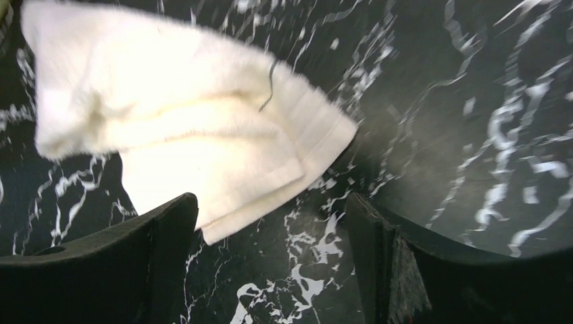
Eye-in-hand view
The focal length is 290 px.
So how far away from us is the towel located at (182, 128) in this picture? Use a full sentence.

The towel located at (182, 128) lies at roughly 215 mm from the camera.

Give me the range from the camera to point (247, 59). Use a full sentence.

Point (247, 59) sits 207 mm from the camera.

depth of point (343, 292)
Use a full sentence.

The z-distance from the camera to point (343, 292) is 221 mm.

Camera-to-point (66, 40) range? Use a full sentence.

The picture puts point (66, 40) at a depth of 238 mm.

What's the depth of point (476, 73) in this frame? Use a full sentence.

From the lens, point (476, 73) is about 193 mm away.

